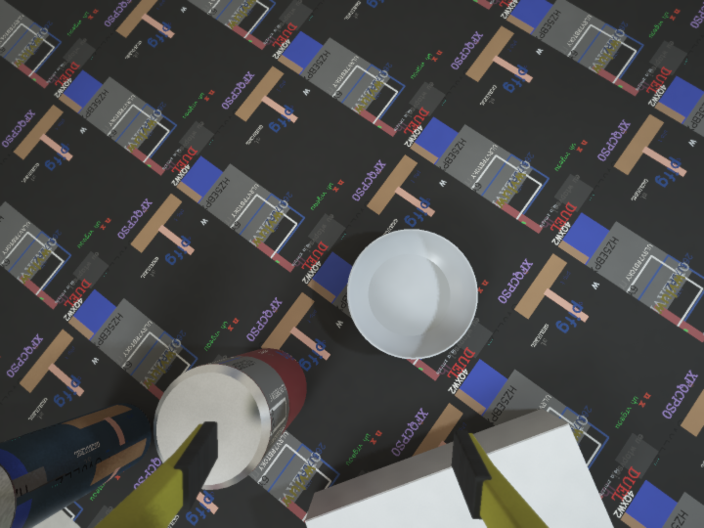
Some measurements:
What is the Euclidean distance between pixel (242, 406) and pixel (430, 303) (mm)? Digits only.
178
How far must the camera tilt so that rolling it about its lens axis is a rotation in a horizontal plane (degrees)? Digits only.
8
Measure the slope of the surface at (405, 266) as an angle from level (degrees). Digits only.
0
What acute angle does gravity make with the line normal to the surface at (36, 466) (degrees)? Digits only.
90
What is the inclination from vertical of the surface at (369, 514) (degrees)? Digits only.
90
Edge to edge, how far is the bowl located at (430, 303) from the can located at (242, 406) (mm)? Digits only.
59
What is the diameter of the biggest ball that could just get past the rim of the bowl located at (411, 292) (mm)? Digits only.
100
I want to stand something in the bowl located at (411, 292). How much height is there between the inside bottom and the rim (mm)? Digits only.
25
